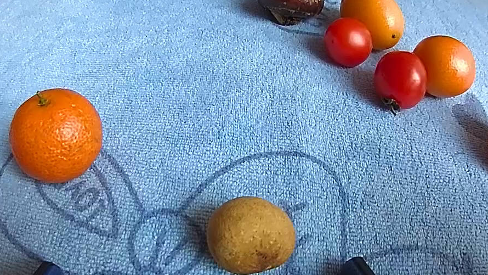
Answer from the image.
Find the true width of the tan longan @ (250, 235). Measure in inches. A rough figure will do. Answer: 1 inch
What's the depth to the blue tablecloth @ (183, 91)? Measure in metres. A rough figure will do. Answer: 0.16 metres
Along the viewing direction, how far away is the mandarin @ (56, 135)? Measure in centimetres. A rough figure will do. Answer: 11 centimetres
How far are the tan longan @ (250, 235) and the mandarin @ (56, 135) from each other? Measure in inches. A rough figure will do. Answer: 3 inches
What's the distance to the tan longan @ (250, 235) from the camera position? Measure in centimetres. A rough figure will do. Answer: 10 centimetres
